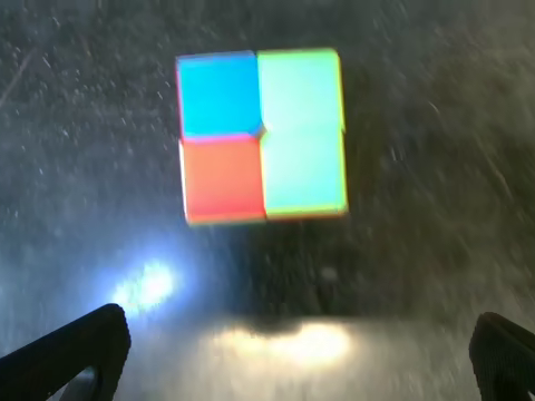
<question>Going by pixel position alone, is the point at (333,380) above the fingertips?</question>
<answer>No.</answer>
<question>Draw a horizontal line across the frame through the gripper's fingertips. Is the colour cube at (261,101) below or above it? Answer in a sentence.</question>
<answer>In the frame, the colour cube at (261,101) is above the gripper's fingertips.</answer>
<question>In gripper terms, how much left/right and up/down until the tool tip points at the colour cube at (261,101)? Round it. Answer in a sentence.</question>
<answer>The move is 1 centimeter to the left and 5 centimeters up.</answer>
